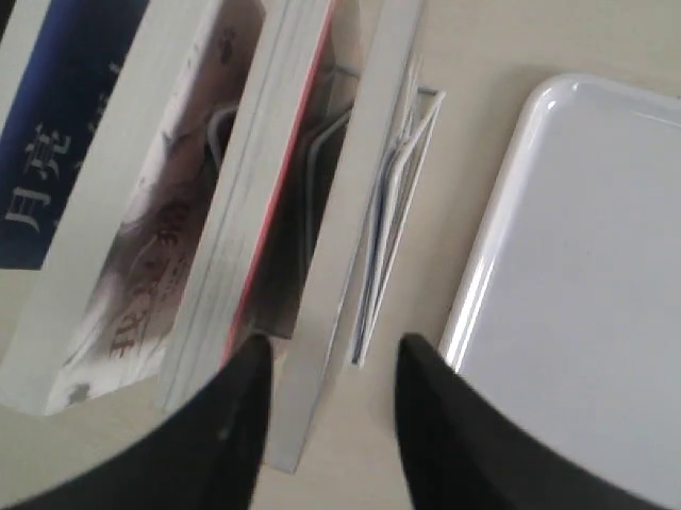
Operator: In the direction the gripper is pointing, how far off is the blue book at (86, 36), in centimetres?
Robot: 7.9 cm
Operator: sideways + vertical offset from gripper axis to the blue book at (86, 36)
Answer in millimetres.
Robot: Left: 79 mm / up: 72 mm
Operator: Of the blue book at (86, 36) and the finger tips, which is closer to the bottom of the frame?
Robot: The finger tips
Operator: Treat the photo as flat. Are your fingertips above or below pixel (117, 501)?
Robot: Above
